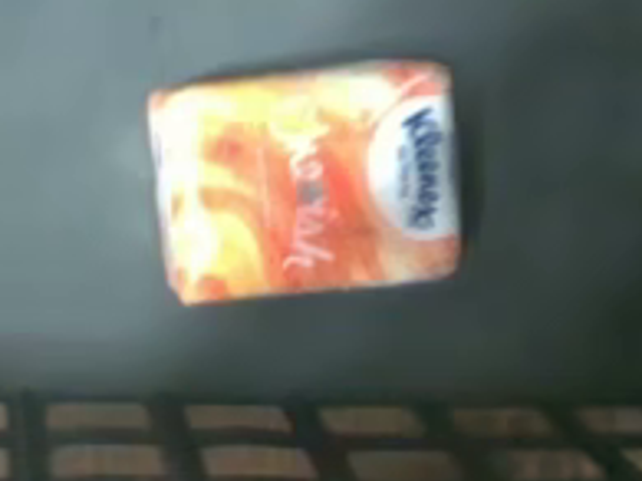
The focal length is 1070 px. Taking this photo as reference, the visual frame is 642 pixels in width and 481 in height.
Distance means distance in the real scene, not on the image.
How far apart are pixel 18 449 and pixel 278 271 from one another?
76mm

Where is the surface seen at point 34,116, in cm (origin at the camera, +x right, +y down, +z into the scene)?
(-7.4, -3.2, 26.7)

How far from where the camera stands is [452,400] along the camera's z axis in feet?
1.001

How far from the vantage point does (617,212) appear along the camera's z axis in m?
0.317

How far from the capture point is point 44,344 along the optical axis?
0.276 metres

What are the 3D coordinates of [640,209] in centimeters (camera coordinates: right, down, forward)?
(8.5, -0.9, 31.8)

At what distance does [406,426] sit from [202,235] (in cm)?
7.5

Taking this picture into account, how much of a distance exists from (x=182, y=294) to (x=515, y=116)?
0.345ft

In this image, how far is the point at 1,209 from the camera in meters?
0.269

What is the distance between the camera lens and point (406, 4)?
0.953 ft

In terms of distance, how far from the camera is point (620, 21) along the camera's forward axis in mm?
307

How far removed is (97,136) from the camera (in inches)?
10.74

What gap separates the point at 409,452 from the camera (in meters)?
0.275

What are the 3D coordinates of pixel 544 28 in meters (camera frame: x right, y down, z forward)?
(0.057, -0.057, 0.302)

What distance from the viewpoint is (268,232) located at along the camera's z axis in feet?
0.862

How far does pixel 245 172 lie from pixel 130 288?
1.91 inches
